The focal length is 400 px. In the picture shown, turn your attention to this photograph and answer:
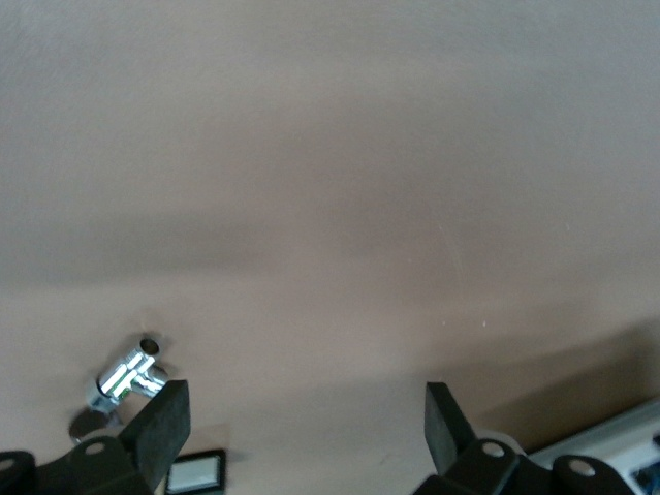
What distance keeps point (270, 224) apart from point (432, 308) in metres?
0.140

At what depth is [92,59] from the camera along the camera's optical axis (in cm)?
18.6

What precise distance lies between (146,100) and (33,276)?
130mm

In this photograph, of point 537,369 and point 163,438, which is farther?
point 537,369

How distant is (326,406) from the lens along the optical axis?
33.9 cm

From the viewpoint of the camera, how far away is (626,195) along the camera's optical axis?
0.274 metres

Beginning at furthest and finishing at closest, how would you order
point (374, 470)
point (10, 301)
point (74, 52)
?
point (374, 470) → point (10, 301) → point (74, 52)

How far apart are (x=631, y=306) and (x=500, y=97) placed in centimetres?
23.7

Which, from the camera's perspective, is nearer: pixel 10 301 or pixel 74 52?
pixel 74 52

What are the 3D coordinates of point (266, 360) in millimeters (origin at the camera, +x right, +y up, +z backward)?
(-47, -85, -300)

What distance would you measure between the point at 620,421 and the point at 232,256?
0.435m

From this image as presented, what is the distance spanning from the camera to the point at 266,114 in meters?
0.210

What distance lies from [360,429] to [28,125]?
13.08 inches

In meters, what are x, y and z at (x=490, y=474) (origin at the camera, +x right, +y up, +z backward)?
(0.038, -0.054, -0.093)

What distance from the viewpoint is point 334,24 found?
0.194 meters

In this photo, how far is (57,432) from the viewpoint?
0.306 meters

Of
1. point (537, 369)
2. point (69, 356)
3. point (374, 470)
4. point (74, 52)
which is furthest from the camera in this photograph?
point (374, 470)

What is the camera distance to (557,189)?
10.33 inches

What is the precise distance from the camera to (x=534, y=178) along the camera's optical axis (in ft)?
0.837

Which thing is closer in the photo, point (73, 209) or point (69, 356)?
point (73, 209)

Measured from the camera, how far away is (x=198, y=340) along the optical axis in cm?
28.1

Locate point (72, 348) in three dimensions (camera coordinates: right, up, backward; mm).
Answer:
(-173, -68, -267)

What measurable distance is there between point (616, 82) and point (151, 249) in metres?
0.290
